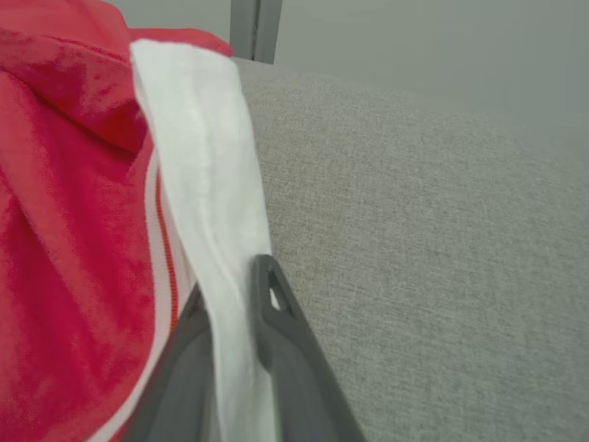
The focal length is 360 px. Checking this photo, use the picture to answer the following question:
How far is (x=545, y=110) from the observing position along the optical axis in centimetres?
58.9

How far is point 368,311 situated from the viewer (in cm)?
14.4

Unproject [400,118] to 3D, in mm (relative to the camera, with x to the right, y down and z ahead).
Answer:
(71, -70, 269)

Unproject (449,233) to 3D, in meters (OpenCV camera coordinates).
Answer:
(0.071, 0.006, 0.184)

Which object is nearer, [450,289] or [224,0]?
[450,289]

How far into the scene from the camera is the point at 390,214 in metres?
0.186

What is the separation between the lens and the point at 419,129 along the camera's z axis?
0.260 metres

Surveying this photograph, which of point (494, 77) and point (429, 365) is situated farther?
point (494, 77)

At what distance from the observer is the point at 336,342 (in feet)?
0.433

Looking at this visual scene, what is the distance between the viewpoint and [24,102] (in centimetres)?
14.1

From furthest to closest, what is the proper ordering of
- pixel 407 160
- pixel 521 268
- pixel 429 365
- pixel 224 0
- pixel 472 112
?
1. pixel 224 0
2. pixel 472 112
3. pixel 407 160
4. pixel 521 268
5. pixel 429 365

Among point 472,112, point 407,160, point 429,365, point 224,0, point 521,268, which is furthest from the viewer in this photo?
point 224,0

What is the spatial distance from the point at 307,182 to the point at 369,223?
0.126ft

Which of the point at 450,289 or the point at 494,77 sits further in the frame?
the point at 494,77

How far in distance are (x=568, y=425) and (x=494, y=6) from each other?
21.25 inches

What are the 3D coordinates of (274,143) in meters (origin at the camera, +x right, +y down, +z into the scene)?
(-0.012, -0.046, 0.217)

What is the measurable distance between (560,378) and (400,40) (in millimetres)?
516

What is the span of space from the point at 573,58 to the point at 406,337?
580 mm

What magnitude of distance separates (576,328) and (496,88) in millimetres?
510

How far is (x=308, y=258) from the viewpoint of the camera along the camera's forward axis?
156 mm

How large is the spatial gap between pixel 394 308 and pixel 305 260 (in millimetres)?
39

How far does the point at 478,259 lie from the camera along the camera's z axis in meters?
0.176

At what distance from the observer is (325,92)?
0.285 m
